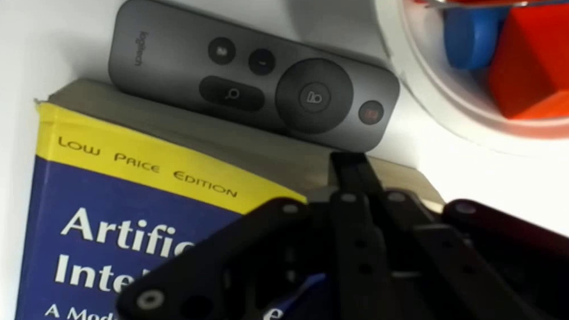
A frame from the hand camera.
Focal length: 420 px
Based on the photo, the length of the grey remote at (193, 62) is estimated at 5.5 inches.
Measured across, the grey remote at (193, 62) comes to 1.8 inches.
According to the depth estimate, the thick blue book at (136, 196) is 7.1 inches from the camera.
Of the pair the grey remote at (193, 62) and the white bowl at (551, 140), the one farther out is the grey remote.
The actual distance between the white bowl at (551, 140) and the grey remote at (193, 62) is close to 6.1 inches.
